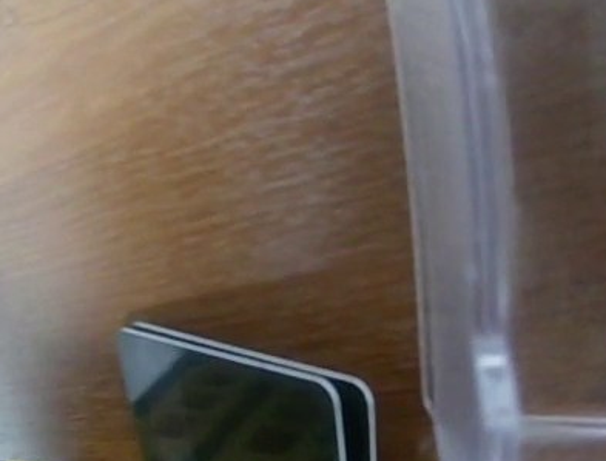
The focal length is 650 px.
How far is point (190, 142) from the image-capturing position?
0.325 ft

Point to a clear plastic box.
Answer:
(592, 153)

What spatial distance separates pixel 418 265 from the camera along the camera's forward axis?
8.7 cm

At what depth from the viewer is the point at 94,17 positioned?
102 millimetres

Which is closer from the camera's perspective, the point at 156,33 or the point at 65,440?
the point at 156,33

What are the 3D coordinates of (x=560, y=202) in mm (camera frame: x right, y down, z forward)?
(32, -4, 77)

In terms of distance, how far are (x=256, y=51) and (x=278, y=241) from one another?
0.028m

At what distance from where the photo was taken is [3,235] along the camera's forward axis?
0.411 ft

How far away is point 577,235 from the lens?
0.251 feet

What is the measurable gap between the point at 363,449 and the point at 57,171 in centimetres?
7.2

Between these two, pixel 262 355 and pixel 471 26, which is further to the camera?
pixel 262 355

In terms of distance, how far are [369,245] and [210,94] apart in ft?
0.107

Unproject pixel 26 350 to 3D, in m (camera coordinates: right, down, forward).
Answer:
(-0.060, 0.026, 0.131)

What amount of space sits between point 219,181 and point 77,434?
70mm

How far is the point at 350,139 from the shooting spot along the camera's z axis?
88 millimetres

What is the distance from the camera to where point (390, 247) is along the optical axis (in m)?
0.089

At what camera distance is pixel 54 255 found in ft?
0.390
